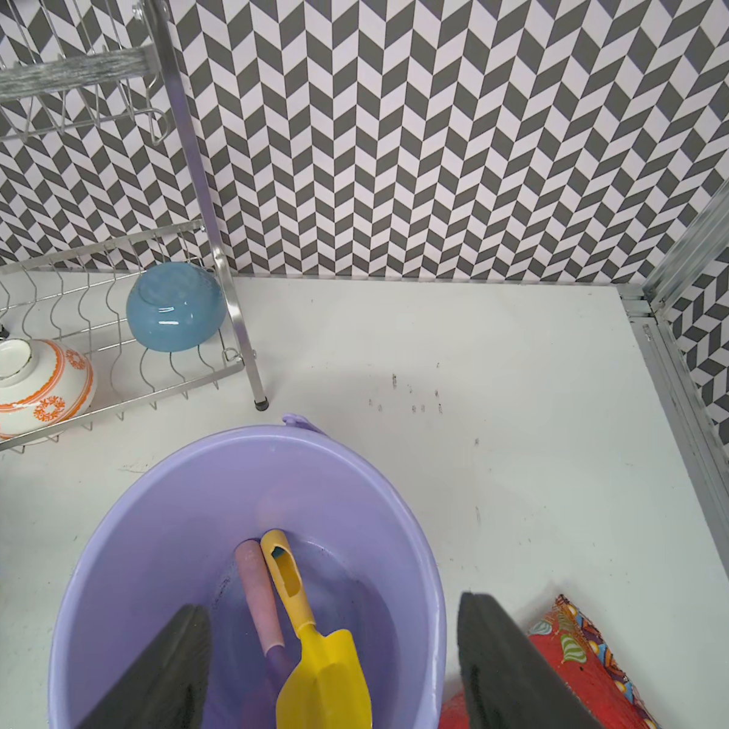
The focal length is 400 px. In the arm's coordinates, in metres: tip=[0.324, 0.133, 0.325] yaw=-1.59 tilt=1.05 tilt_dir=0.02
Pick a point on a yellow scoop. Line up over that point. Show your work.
Yellow scoop: at (318, 663)
Where the gripper would land: (331, 655)
Offset right in the image ≈ -0.010 m
Offset up in the image ≈ -0.004 m
Image right, in the arm's axes = (cos(yaw), sin(yaw)) = (cos(-1.59), sin(-1.59)) = (-0.019, -1.000)
Image up, in the arm's axes = (-sin(yaw), cos(yaw)) = (1.000, -0.019)
Move = offset right × image right + offset up × image up = -0.010 × (-0.019, -1.000) + (-0.004) × (1.000, -0.019) = (-0.004, 0.010) m
Target = tip + move = (0.324, 0.133) + (-0.004, 0.010) = (0.320, 0.143) m
Length of the move = √((-0.004)² + 0.010²) = 0.011 m
Lined up already (within 0.02 m)? 0.011 < 0.02, so yes
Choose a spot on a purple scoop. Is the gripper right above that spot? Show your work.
Purple scoop: at (257, 600)
Where the gripper would land: (331, 655)
Offset right in the image ≈ -0.061 m
Offset up in the image ≈ 0.036 m
Image right, in the arm's axes = (cos(yaw), sin(yaw)) = (cos(-1.59), sin(-1.59)) = (-0.019, -1.000)
Image up, in the arm's axes = (-sin(yaw), cos(yaw)) = (1.000, -0.019)
Move = offset right × image right + offset up × image up = -0.061 × (-0.019, -1.000) + 0.036 × (1.000, -0.019) = (0.037, 0.060) m
Target = tip + move = (0.324, 0.133) + (0.037, 0.060) = (0.361, 0.193) m
Length of the move = √(0.037² + 0.060²) = 0.070 m
Lined up (within 0.02 m)? 0.070 ≥ 0.02, so no
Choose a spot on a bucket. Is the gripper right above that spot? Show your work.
Bucket: at (136, 567)
Where the gripper would land: (331, 655)
Offset right in the image ≈ -0.124 m
Offset up in the image ≈ 0.042 m
Image right, in the arm's axes = (cos(yaw), sin(yaw)) = (cos(-1.59), sin(-1.59)) = (-0.019, -1.000)
Image up, in the arm's axes = (-sin(yaw), cos(yaw)) = (1.000, -0.019)
Move = offset right × image right + offset up × image up = -0.124 × (-0.019, -1.000) + 0.042 × (1.000, -0.019) = (0.044, 0.123) m
Target = tip + move = (0.324, 0.133) + (0.044, 0.123) = (0.368, 0.256) m
Length of the move = √(0.044² + 0.123²) = 0.131 m
Lined up (within 0.02 m)? 0.131 ≥ 0.02, so no
